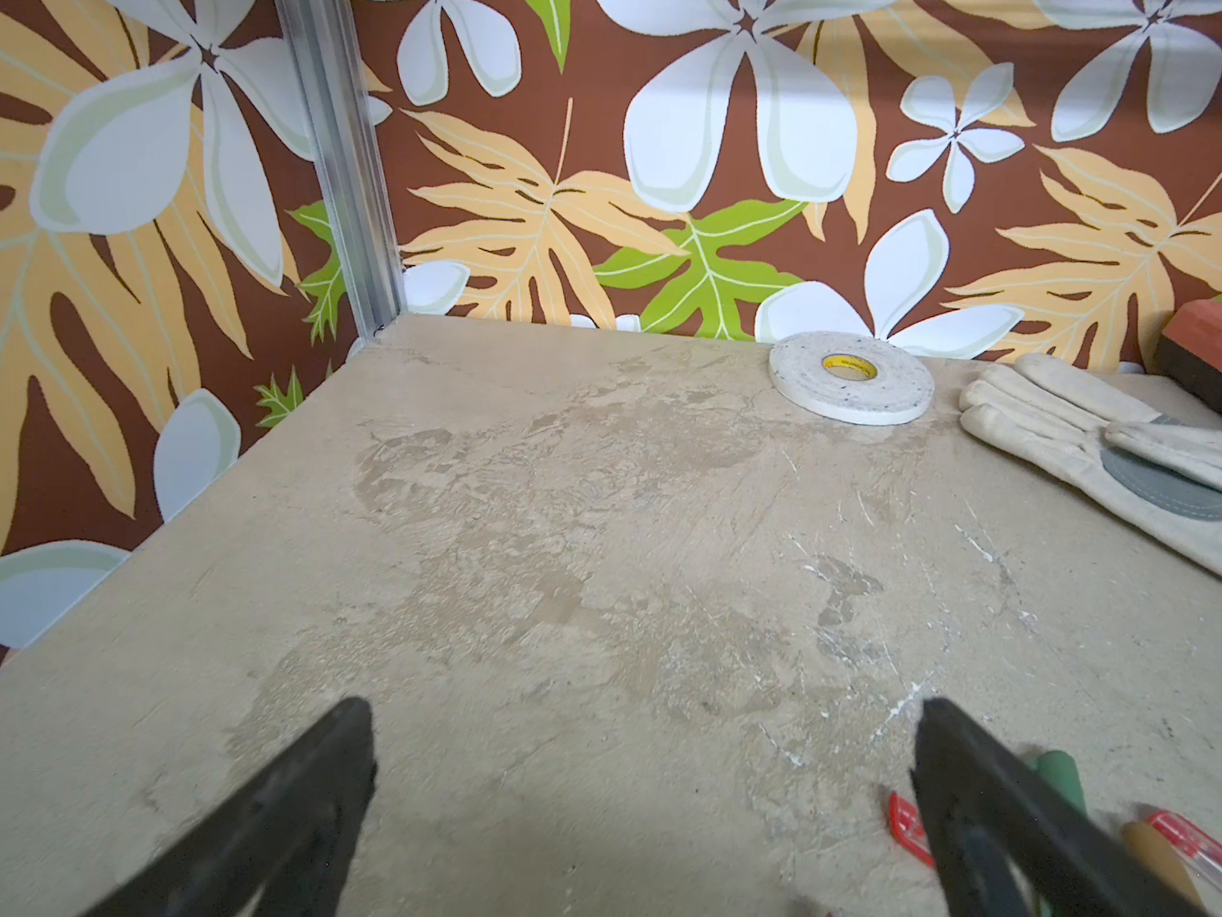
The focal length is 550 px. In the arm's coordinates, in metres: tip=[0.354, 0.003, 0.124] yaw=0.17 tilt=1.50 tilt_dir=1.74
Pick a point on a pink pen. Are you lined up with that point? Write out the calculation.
Pink pen: pixel (1215, 864)
Going straight down, the gripper lands: below the picture
Error right in the picture ≈ 0.193 m
Error up in the picture ≈ 0.029 m
Picture right, in the arm's axes = (cos(yaw), sin(yaw)) = (cos(0.17), sin(0.17)) = (0.986, 0.169)
Picture up, in the arm's axes = (-sin(yaw), cos(yaw)) = (-0.169, 0.986)
Move = error right · picture right + error up · picture up = 0.193 · (0.986, 0.169) + 0.029 · (-0.169, 0.986) = (0.185, 0.061) m
Target = tip + move = (0.354, 0.003) + (0.185, 0.061) = (0.539, 0.064) m
Length of the move = √(0.185² + 0.061²) = 0.195 m
Lined up (within 0.02 m)? 0.195 ≥ 0.02, so no
